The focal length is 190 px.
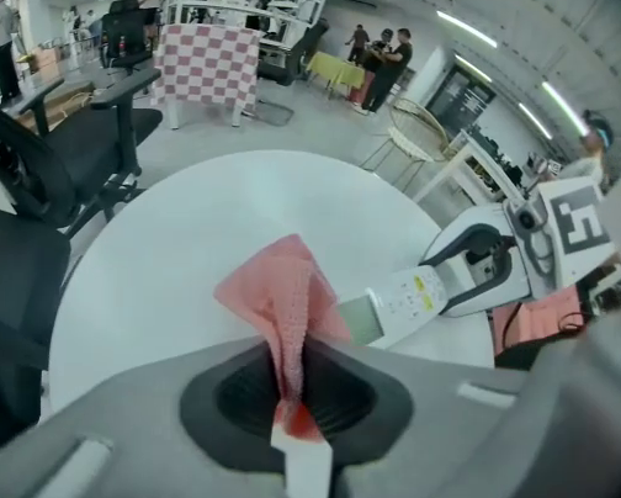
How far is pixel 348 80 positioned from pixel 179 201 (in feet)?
11.900

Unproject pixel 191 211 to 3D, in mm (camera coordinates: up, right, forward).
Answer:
(34, -105, 144)

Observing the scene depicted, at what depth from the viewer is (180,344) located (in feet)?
0.325

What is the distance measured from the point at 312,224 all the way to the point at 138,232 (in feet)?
0.539

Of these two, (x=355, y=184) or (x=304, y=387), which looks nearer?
(x=304, y=387)

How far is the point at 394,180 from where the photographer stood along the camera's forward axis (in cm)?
179.8

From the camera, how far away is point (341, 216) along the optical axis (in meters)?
0.225

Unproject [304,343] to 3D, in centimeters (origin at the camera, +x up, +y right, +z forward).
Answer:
(-4.9, -0.2, 9.1)

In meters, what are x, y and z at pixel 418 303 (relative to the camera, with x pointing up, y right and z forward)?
(-0.058, 0.115, 0.183)

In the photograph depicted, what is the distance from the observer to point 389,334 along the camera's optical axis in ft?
0.529

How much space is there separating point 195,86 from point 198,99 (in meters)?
0.099

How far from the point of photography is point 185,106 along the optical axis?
1247 millimetres

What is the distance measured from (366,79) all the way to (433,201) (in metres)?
2.393

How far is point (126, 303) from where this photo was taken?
0.091m

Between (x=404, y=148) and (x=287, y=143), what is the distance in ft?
3.116

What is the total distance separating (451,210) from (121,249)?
2.848m

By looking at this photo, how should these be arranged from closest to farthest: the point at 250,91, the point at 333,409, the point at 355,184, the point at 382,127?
the point at 333,409 < the point at 355,184 < the point at 250,91 < the point at 382,127

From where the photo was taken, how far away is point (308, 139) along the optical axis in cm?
165.3

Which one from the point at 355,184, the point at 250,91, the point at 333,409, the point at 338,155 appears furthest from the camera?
the point at 338,155

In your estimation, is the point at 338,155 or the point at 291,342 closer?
the point at 291,342

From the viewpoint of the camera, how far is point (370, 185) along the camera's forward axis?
0.927 feet

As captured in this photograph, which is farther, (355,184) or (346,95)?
(346,95)

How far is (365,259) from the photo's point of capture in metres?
0.207
